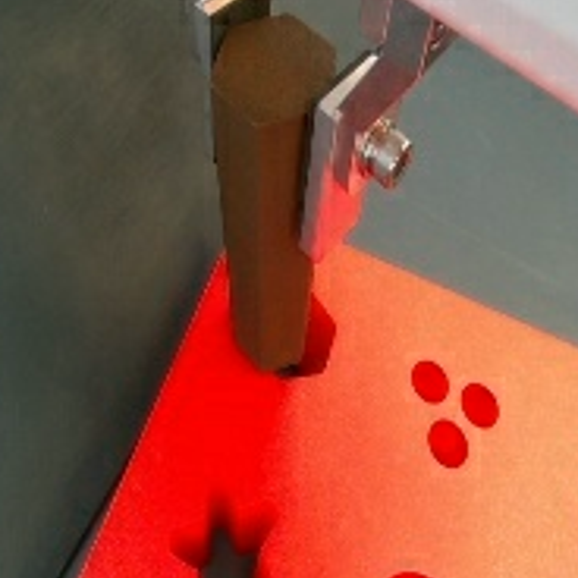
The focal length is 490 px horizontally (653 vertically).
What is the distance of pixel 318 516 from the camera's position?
17.6 cm

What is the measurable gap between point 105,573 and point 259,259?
95 mm

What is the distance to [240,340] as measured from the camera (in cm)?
18.8

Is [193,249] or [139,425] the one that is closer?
[139,425]

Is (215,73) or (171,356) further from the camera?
(171,356)

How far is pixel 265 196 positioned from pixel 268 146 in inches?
0.49

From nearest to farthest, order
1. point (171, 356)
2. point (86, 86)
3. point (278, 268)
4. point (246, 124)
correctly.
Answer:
point (246, 124), point (278, 268), point (86, 86), point (171, 356)

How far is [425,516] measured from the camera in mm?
181

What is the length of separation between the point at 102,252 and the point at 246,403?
3.28 inches

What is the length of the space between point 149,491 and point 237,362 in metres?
0.051

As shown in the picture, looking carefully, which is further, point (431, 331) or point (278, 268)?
point (431, 331)

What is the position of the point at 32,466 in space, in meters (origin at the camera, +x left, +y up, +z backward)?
(0.103, -0.054, -0.189)

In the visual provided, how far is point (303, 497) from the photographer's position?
179 millimetres

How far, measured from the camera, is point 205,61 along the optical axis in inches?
5.13

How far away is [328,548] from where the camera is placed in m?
0.172

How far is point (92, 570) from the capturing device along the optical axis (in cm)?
15.9

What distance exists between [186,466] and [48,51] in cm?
14.1

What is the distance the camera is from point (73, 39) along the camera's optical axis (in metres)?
0.206

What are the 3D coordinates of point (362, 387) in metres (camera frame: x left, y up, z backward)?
(-0.029, -0.030, -0.201)

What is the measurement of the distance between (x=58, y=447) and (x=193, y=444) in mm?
62

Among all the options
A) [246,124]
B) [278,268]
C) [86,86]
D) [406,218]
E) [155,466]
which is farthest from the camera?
[406,218]

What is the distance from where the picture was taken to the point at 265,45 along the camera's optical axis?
12.6cm

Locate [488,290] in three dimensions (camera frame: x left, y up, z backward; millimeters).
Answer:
(-115, -1, -295)
